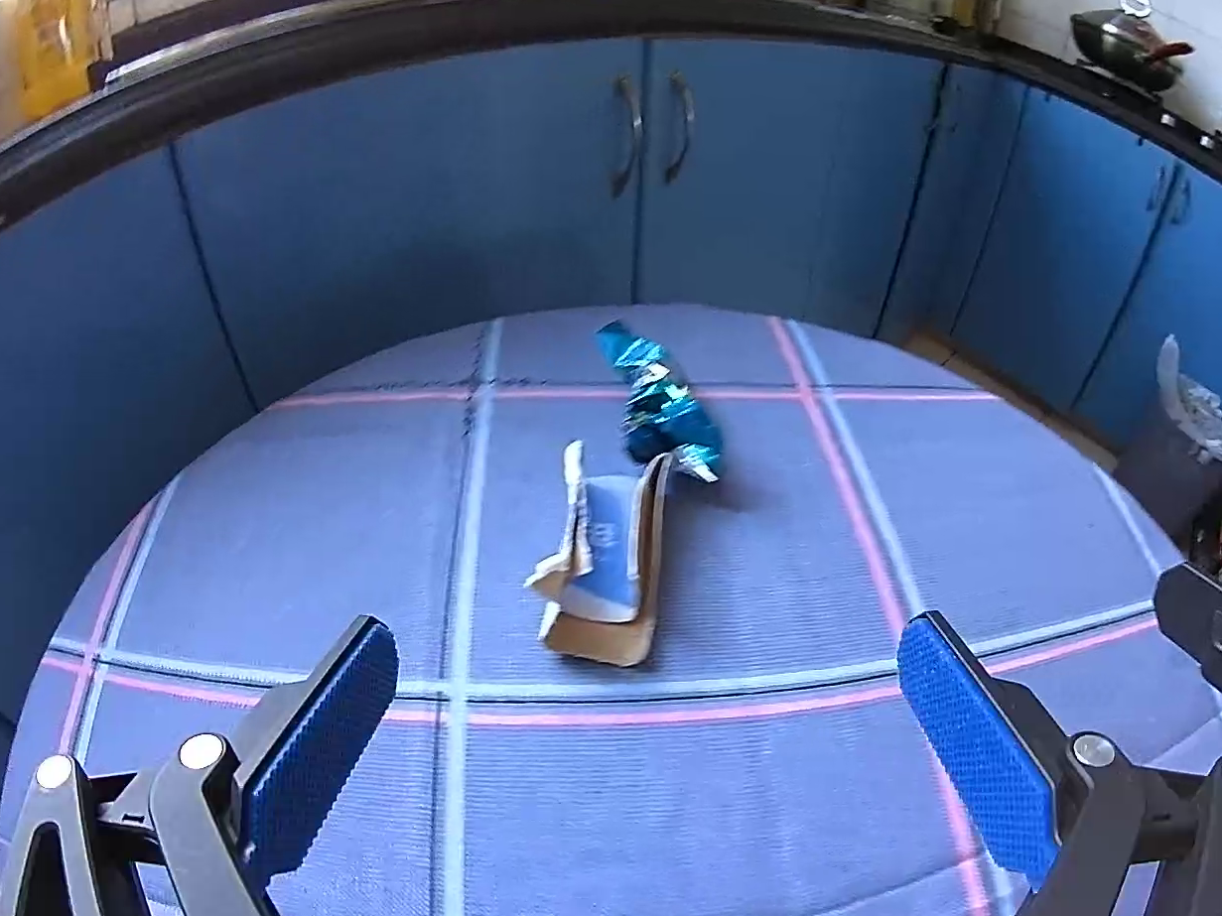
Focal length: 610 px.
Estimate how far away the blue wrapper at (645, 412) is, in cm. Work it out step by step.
Real span ≈ 3.4 cm
Edge pixels: (623, 428), (687, 384)
Span in pixels = √((687 - 623)² + (428 - 384)²) = 78 px
Distance = focal length · real span / span in pixels = 610 · 3.4 / 78 = 26.6 cm
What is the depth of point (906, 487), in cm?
26.9
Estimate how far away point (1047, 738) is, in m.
0.07
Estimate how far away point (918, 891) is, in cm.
14.4
